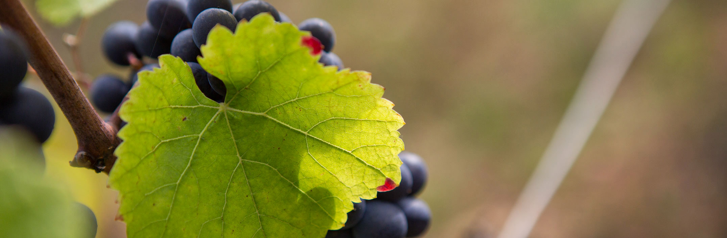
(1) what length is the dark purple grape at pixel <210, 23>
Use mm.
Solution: ~14 millimetres
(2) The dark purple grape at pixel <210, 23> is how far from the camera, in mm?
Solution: ~131 millimetres
